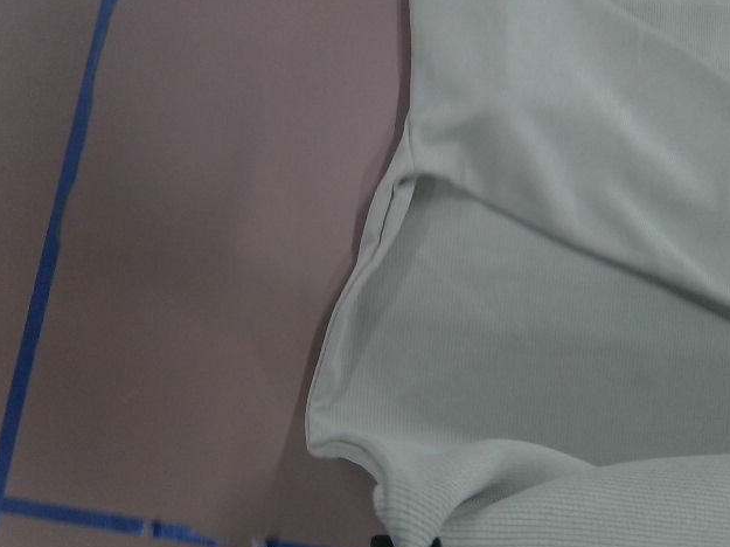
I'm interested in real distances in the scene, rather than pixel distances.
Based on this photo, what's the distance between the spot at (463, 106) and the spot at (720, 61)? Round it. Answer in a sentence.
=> The estimated distance from the spot at (720, 61) to the spot at (463, 106) is 8 inches.
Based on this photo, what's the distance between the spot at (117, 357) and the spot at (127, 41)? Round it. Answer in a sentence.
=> The estimated distance from the spot at (127, 41) to the spot at (117, 357) is 8 inches.
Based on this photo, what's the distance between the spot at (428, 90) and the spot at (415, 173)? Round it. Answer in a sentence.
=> The estimated distance from the spot at (415, 173) to the spot at (428, 90) is 2 inches.
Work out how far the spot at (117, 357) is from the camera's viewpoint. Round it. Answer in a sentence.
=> From the viewpoint of this photo, the spot at (117, 357) is 14 inches away.
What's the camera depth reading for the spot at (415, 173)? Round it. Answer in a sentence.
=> From the lens, the spot at (415, 173) is about 14 inches away.
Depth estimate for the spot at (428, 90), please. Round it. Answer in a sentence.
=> The depth of the spot at (428, 90) is 15 inches.
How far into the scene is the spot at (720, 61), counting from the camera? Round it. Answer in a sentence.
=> The z-distance from the camera to the spot at (720, 61) is 15 inches.
